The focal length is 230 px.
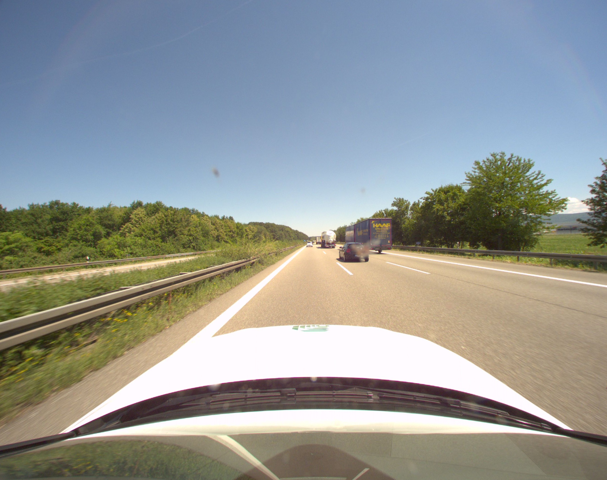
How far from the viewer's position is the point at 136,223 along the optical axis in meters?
56.4

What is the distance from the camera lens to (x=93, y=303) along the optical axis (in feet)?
11.1

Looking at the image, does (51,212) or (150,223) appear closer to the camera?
(150,223)

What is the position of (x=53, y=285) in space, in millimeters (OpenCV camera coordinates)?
(-3562, 644, 3177)

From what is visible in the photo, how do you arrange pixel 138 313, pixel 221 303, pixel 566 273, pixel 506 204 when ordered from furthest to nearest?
pixel 506 204 → pixel 566 273 → pixel 221 303 → pixel 138 313

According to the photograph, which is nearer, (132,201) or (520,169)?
(520,169)

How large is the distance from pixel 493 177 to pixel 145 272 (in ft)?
90.8

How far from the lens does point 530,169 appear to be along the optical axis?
22.2m

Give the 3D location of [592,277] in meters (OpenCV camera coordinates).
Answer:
(10.76, 1.45, 8.58)

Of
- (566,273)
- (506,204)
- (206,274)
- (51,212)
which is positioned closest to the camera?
(206,274)

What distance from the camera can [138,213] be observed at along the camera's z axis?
5743cm

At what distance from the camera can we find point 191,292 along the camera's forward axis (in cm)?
615

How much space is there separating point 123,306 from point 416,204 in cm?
4736

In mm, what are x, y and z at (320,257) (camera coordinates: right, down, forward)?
(1219, 1753, 21267)

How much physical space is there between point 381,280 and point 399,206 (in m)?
40.3

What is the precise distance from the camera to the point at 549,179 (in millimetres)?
19920

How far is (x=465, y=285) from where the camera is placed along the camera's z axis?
7.41m

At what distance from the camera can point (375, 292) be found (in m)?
6.73

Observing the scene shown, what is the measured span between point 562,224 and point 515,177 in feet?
18.6

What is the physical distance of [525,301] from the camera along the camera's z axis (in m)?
5.48

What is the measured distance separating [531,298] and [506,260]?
12110mm

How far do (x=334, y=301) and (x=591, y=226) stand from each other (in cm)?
1896

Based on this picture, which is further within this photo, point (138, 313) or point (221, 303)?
point (221, 303)
